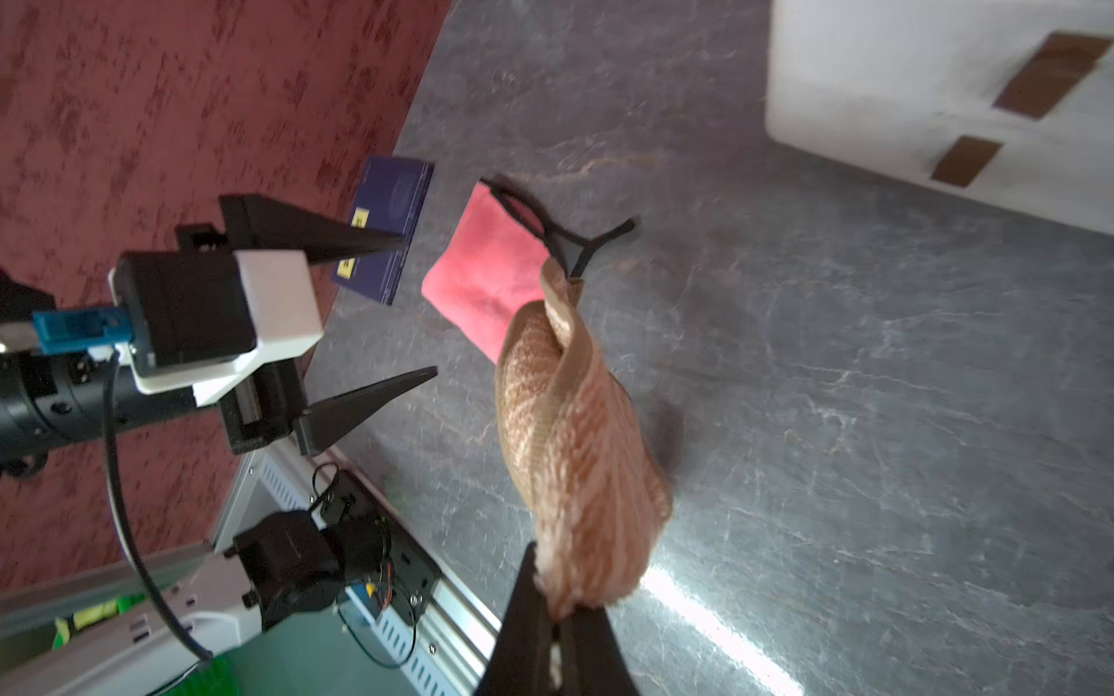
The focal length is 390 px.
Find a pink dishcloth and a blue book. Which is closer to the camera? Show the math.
Pink dishcloth: pixel (481, 281), depth ≈ 44.0 cm
Blue book: pixel (392, 187), depth ≈ 53.7 cm
Comparison: 44.0 < 53.7
Closer: pink dishcloth
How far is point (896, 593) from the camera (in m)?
0.269
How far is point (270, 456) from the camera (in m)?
0.605
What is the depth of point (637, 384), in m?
0.366
